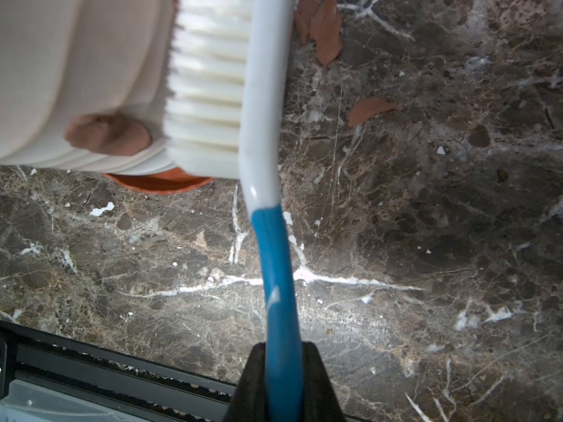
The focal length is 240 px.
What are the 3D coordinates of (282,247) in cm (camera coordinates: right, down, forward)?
(0.0, 1.0, 6.9)

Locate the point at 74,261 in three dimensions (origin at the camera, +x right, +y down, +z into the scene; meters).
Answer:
(-0.223, 0.050, 0.253)

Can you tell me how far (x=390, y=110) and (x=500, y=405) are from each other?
24.7 centimetres

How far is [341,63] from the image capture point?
0.209m

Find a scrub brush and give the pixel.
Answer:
[260, 146]

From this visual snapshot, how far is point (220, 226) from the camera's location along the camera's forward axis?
227 mm

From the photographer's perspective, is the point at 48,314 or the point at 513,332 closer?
the point at 513,332

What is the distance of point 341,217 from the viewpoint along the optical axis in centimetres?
21.1

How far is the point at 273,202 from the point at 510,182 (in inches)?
8.85

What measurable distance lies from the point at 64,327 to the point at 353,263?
31.4 centimetres

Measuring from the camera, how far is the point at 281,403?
6.1cm

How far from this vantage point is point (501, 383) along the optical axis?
0.634ft

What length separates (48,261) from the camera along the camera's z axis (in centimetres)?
25.7

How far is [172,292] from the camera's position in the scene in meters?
0.236

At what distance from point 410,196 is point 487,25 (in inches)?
5.42

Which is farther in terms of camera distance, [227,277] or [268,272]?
[227,277]

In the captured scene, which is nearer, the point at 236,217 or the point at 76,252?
the point at 236,217

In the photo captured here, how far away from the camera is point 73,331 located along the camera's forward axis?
0.254m
